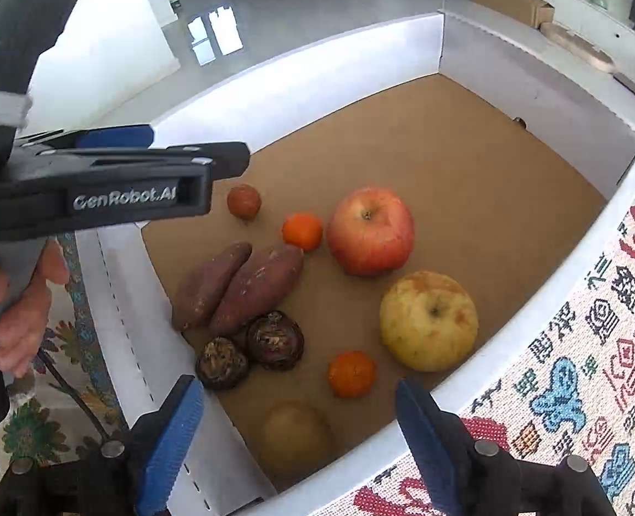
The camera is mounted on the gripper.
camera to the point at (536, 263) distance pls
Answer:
Around 24.9 centimeters.
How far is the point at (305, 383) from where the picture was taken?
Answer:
22.0 centimeters, roughly.
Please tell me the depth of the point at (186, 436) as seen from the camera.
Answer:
8.7 centimeters or so.
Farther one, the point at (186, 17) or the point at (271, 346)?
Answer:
It would be the point at (186, 17).
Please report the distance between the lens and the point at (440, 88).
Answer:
Roughly 38.3 centimeters.
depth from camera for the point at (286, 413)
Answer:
18.4 centimeters.
